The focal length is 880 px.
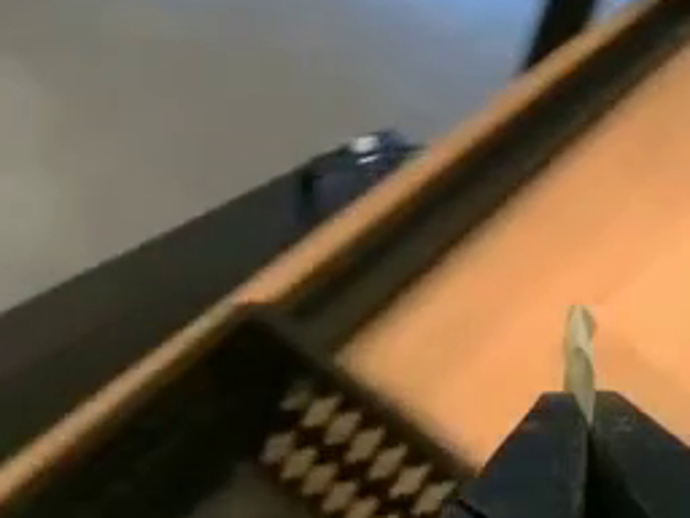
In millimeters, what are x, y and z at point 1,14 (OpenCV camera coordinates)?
(-579, -418, 1602)

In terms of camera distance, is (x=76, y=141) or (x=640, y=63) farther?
(x=76, y=141)

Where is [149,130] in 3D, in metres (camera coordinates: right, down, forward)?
(-0.308, -0.206, 1.476)

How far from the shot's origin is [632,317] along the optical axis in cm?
29.4

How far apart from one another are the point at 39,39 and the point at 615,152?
1.419 metres

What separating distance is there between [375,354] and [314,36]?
1.485m

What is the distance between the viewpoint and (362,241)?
0.899 ft

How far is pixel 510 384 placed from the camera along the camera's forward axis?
0.890 ft

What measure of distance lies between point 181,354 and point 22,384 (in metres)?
0.463

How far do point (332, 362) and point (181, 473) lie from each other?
48mm

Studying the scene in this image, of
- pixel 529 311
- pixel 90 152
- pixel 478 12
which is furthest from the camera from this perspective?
pixel 478 12

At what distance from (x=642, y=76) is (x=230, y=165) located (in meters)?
1.125

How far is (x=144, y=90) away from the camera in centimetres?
153.5

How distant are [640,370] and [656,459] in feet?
0.699

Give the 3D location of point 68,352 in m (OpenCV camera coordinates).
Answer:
(-0.191, 0.066, 0.645)

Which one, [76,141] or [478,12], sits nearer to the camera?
[76,141]

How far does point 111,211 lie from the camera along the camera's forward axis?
1360mm

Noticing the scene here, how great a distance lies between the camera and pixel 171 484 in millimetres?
217

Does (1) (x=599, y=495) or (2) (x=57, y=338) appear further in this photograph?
(2) (x=57, y=338)

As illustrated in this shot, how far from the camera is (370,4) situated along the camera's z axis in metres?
1.771

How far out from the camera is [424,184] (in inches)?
11.51

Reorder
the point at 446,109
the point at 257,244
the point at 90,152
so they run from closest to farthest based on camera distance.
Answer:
the point at 257,244
the point at 90,152
the point at 446,109

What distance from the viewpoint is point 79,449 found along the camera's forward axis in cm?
18.7
